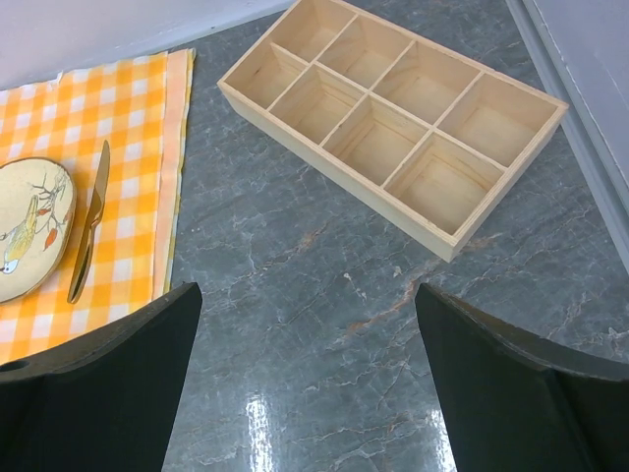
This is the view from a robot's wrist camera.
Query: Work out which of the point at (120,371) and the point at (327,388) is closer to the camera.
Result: Between the point at (120,371) and the point at (327,388), the one more in the foreground is the point at (120,371).
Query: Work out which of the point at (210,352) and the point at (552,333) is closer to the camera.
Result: Between the point at (210,352) and the point at (552,333), the one more in the foreground is the point at (552,333).
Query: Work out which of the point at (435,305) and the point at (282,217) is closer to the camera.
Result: Between the point at (435,305) and the point at (282,217), the one more in the foreground is the point at (435,305).
